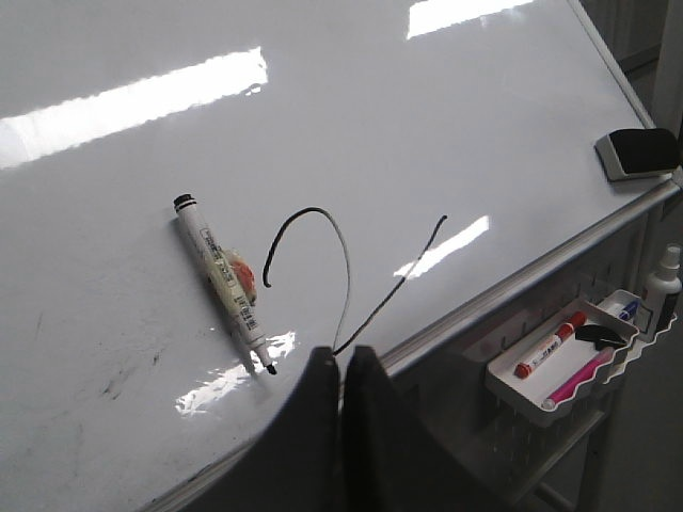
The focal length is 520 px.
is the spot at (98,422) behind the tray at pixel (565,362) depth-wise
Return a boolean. False
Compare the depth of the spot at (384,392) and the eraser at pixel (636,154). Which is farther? The eraser at pixel (636,154)
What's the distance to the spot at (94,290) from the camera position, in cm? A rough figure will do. 34 centimeters
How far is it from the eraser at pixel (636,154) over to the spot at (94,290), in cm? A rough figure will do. 58 centimeters
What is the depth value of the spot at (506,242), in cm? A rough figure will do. 51 centimeters
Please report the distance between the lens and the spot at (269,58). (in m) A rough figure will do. 0.45 meters
